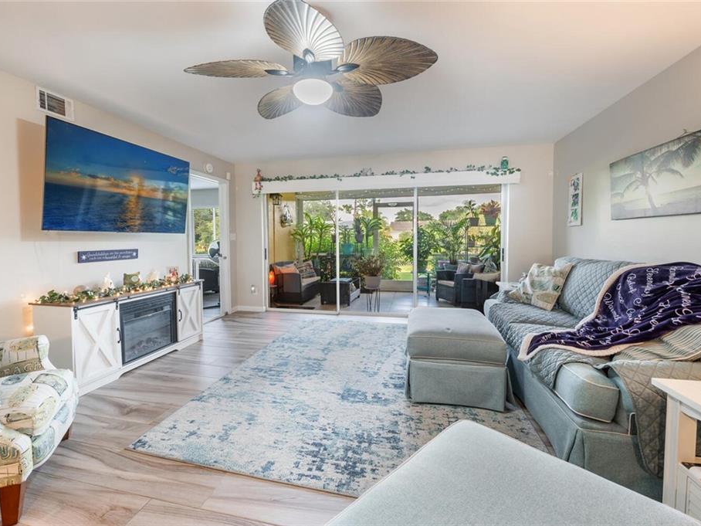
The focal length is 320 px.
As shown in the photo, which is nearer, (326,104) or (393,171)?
(326,104)

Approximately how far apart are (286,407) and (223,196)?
12.9ft

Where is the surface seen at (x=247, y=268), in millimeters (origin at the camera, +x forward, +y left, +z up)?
(5420, 1815, -93)

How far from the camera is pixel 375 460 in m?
1.72

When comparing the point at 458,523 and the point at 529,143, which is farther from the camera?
the point at 529,143

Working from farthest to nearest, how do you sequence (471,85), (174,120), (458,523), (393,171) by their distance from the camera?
1. (393,171)
2. (174,120)
3. (471,85)
4. (458,523)

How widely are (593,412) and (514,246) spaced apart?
350 cm

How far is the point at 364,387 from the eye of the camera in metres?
2.56

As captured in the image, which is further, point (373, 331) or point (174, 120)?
point (373, 331)

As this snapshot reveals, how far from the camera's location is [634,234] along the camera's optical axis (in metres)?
2.87

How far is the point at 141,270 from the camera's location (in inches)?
136

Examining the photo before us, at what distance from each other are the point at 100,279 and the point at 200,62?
2.24 m

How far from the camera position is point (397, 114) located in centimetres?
325

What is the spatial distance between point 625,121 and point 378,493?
12.2ft

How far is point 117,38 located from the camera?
1908 millimetres

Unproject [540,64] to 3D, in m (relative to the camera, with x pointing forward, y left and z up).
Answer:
(2.37, -1.37, 1.44)

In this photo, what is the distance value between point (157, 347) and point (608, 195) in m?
4.80

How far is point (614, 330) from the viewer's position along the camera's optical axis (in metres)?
1.93

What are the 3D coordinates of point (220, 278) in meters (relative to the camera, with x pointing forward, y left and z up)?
(5.15, 2.18, -0.26)

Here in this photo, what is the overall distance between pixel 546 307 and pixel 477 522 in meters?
2.85

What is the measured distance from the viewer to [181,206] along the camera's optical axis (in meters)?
3.68

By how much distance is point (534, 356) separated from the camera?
1963 mm

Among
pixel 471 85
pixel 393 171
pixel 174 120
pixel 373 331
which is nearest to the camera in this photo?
pixel 471 85
